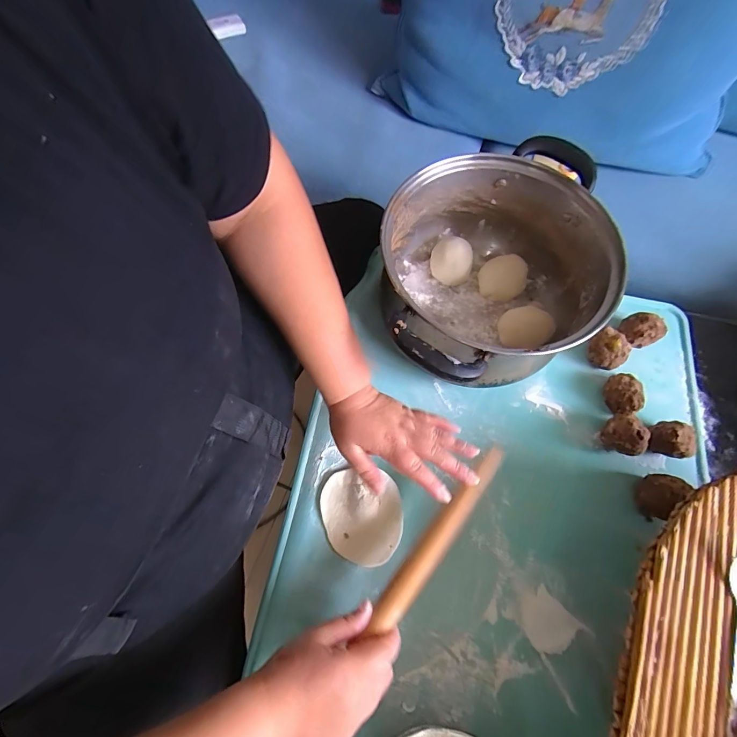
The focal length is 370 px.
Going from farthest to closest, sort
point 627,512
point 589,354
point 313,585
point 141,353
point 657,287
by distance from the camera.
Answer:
point 657,287 > point 589,354 > point 627,512 > point 313,585 > point 141,353

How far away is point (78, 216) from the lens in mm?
149

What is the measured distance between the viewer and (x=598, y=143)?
68.4cm

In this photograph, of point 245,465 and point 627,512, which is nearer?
point 245,465

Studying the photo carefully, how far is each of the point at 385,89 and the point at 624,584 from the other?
37.40 inches

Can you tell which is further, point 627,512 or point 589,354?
point 589,354

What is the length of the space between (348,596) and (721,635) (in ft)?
1.020

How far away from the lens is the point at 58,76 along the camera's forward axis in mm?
139

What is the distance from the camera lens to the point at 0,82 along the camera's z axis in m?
0.126

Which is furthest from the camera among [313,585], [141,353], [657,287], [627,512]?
[657,287]

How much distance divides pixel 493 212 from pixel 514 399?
25.4cm

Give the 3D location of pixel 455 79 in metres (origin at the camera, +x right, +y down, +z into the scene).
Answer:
(0.161, -0.536, 0.684)

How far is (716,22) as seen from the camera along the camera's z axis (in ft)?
1.845

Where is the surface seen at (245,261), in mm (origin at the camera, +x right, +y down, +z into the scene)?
(-108, -93, 322)

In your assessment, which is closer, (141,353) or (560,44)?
(141,353)

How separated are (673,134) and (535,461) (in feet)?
2.092

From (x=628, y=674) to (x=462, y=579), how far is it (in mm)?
158

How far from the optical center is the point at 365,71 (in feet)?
2.796

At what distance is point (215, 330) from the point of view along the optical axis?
20.7cm

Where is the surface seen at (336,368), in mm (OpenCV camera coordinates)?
(-31, 0, 357)

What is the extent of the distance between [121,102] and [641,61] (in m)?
0.773

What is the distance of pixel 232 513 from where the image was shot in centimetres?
31.2

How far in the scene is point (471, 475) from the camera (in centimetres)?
35.1
